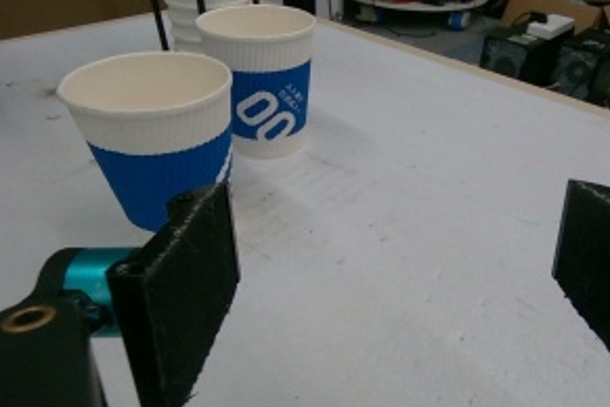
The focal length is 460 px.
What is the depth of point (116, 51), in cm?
50.8
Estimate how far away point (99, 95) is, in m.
0.236
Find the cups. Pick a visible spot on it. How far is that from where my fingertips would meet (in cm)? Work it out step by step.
Where the fingertips would meet: at (396, 261), depth ≈ 11.2 cm
Cups: at (151, 141), depth ≈ 21.3 cm
Forward = object depth - fingertip depth = 21.3 - 11.2 = 10.1 cm
Right of the fingertips ≈ -10.7 cm
Down from the fingertips ≈ -5.0 cm
Total distance = √(forward² + right² + down²) = √(10.1² + (-10.7)² + (-5.0)²) = 15.5 cm
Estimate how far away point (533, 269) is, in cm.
26.1
